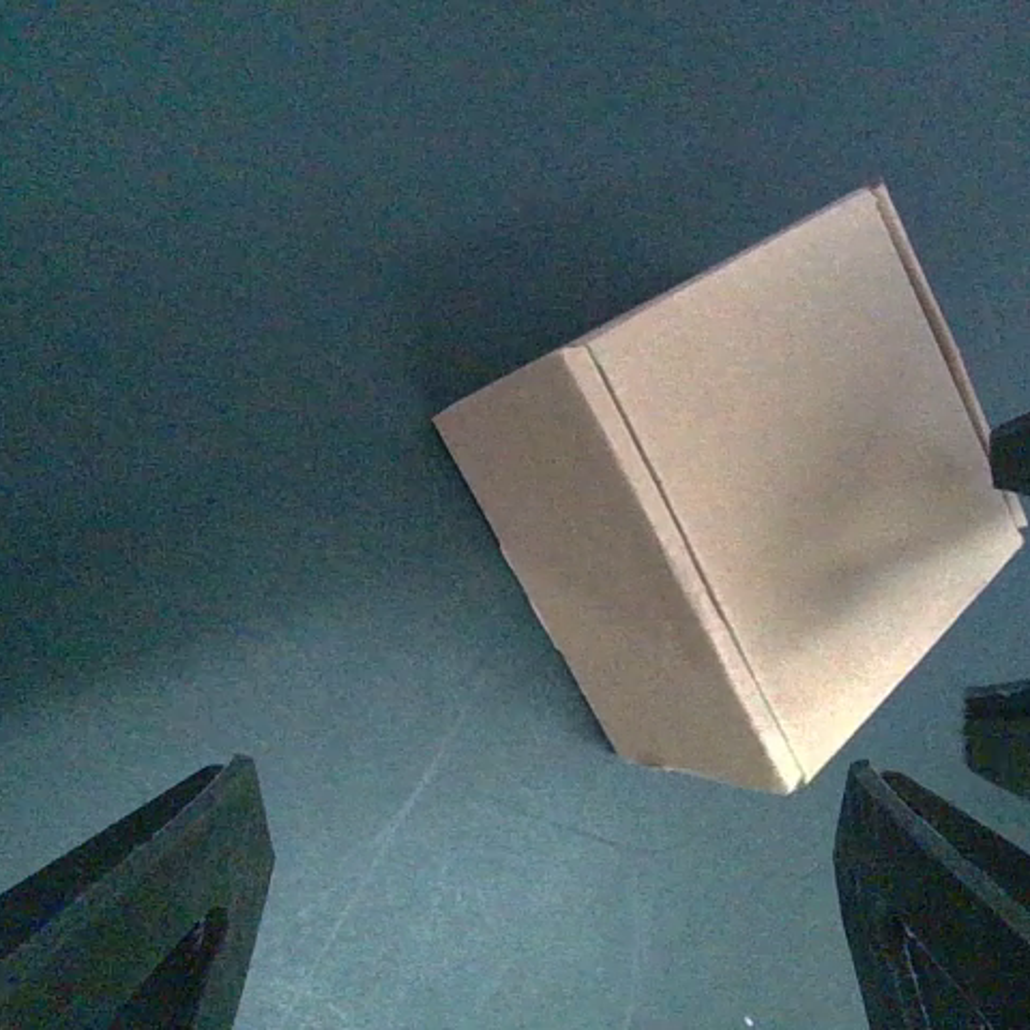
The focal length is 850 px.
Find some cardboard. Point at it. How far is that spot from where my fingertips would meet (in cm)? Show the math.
Where the fingertips would meet: at (552, 812), depth ≈ 9.6 cm
Cardboard: at (743, 505), depth ≈ 17.2 cm
Forward = object depth − fingertip depth = 17.2 − 9.6 = 7.6 cm
Right of the fingertips ≈ 3.9 cm
Down from the fingertips ≈ -3.6 cm
Distance = √(forward² + right² + down²) = √(7.6² + 3.9² + (-3.6)²) = 9.3 cm
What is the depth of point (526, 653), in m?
0.21
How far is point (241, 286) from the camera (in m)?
0.19
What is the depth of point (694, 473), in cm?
16.6
